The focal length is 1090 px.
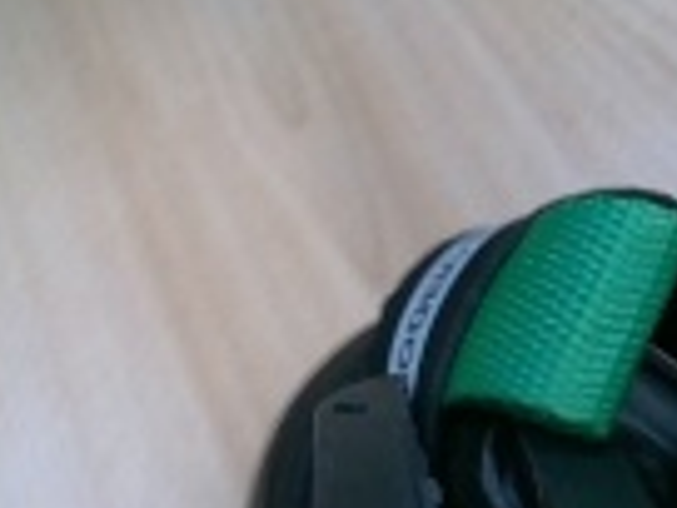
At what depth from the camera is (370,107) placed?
0.252 meters

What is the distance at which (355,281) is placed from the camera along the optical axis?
0.732 feet

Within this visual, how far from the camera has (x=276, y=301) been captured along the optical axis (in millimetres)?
223

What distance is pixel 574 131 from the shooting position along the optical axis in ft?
0.792

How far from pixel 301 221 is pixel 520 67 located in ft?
0.213

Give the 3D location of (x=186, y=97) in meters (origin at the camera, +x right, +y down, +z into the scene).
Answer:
(-0.035, -0.036, 0.261)

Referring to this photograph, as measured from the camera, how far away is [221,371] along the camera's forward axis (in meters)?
0.214

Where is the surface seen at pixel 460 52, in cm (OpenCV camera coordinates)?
(2.9, -4.6, 26.0)

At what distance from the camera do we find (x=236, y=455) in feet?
0.664

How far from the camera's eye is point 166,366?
0.216 meters

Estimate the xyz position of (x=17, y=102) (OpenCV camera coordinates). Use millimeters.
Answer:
(-76, -36, 266)

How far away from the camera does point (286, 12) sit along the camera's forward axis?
27.5 cm

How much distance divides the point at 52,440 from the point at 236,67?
10.3cm

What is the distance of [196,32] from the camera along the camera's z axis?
274 millimetres
